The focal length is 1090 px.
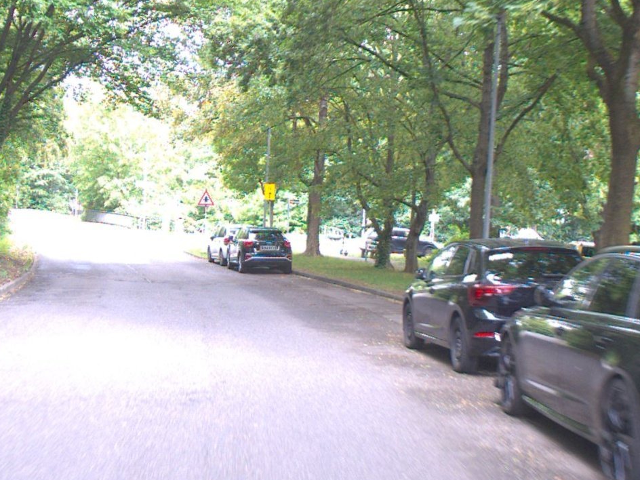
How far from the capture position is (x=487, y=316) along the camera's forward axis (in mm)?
11848

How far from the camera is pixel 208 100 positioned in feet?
152

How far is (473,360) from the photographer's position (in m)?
12.1

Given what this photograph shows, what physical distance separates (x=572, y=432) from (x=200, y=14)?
24.2 m

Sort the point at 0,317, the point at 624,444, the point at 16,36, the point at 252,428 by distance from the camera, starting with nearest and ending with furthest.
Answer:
the point at 624,444 < the point at 252,428 < the point at 0,317 < the point at 16,36

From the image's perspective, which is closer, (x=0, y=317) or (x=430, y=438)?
(x=430, y=438)

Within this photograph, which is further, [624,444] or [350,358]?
[350,358]

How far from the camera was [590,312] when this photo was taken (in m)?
7.73

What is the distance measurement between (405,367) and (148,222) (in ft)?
217

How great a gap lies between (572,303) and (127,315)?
1221 centimetres

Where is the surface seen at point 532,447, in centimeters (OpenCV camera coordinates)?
(153, 142, 792)

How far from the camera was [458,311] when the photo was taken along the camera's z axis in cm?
1257

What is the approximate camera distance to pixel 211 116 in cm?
4509

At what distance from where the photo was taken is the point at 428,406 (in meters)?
9.75

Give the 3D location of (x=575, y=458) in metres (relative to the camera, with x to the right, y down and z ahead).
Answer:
(1.76, 1.43, 7.60)

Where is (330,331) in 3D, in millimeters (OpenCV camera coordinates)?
(159, 1346, 16882)

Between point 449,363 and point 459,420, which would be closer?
point 459,420

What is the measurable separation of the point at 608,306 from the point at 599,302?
68 millimetres

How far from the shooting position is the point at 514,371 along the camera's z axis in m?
9.47

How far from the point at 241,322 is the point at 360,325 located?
2.04 m

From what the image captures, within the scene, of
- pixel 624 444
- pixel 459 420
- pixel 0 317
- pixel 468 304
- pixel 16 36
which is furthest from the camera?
pixel 16 36

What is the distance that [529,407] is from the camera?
9.25m

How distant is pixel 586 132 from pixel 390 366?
21762 millimetres
